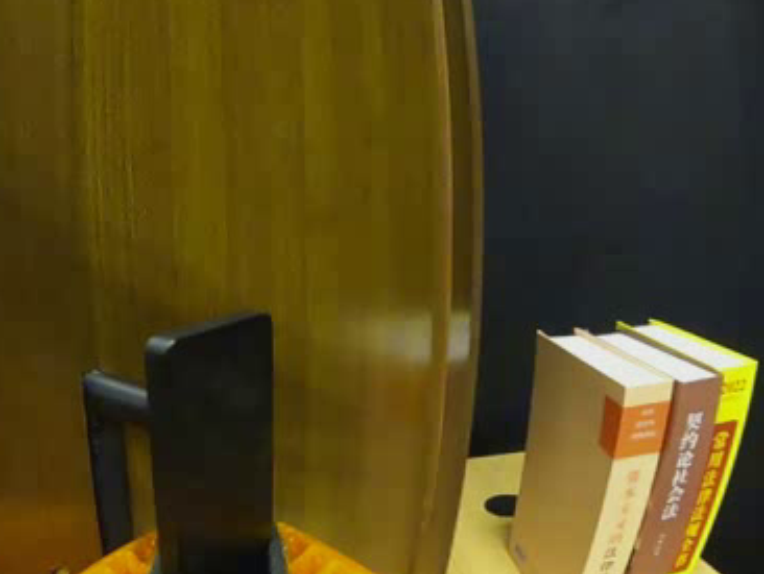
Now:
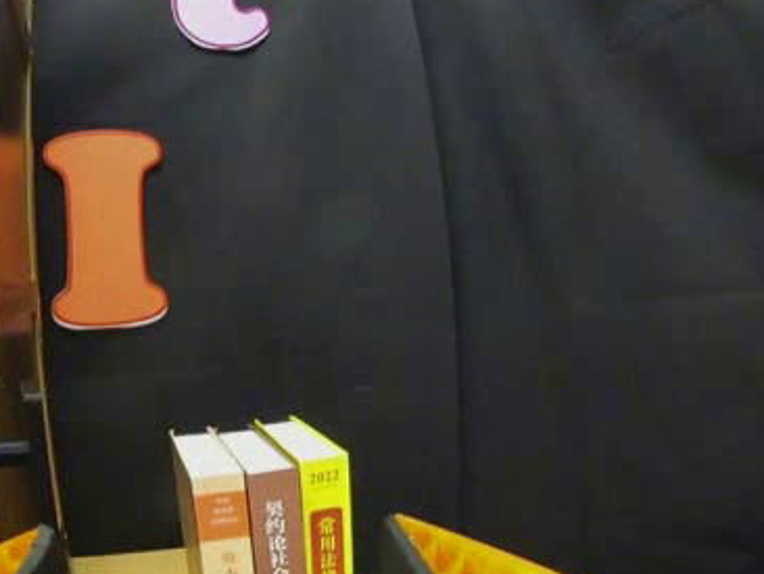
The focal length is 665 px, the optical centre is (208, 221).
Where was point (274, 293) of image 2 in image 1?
[584, 191]
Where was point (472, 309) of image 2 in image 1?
[757, 225]
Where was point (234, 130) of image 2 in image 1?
[540, 12]
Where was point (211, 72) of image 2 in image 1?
out of view
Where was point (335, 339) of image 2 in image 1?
[636, 244]
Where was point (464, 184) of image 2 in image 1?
[756, 95]
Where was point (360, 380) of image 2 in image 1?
[653, 290]
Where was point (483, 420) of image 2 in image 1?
[755, 341]
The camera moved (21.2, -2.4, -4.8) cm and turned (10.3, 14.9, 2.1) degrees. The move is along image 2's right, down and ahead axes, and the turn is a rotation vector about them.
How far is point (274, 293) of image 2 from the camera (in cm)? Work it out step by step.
In image 1: (584, 191)
Lens distortion: too large to triangulate
Depth by eye ≈ 103.9 cm
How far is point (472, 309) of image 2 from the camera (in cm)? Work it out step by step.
In image 1: (757, 225)
Lens distortion: too large to triangulate
Depth by eye ≈ 105.5 cm
